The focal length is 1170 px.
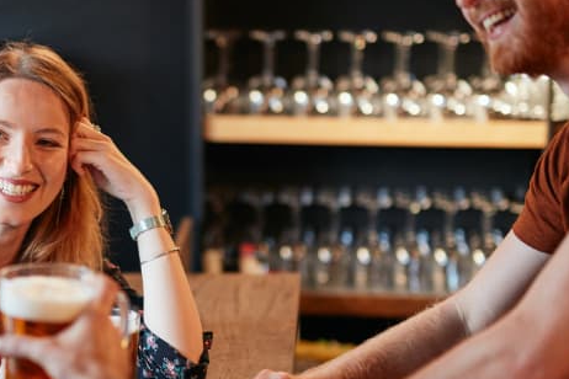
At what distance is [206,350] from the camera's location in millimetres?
1982

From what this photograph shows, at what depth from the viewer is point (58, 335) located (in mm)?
1280

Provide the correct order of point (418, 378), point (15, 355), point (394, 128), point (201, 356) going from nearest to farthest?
point (15, 355), point (418, 378), point (201, 356), point (394, 128)

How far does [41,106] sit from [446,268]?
230 cm

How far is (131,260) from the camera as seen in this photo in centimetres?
468

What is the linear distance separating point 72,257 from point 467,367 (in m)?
1.01

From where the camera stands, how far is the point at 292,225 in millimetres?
4589

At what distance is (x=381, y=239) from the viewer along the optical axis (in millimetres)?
4371

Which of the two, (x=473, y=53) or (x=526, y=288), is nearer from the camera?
(x=526, y=288)

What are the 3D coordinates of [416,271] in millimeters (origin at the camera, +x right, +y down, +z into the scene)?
(469, 292, 4214)

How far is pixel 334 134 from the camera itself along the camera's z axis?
162 inches

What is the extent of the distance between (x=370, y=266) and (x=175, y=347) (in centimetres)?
238

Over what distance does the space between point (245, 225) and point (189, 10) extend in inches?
34.7

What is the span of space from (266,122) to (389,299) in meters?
0.76

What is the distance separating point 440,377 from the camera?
1.52 metres

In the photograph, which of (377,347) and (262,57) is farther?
(262,57)

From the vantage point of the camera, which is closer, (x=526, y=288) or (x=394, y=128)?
(x=526, y=288)

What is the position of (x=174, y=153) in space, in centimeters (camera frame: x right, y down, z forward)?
(-44, -15, 469)

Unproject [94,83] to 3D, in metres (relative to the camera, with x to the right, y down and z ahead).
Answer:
(-0.76, -0.43, 4.68)

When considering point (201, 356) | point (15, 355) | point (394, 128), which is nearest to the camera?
point (15, 355)

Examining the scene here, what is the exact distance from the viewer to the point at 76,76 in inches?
91.4

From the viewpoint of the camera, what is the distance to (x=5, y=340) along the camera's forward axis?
126 centimetres

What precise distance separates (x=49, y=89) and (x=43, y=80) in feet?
0.07
